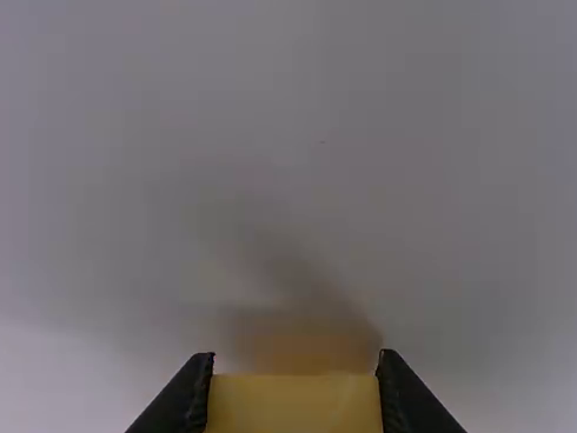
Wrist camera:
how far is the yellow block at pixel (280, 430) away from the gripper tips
Around 14 mm

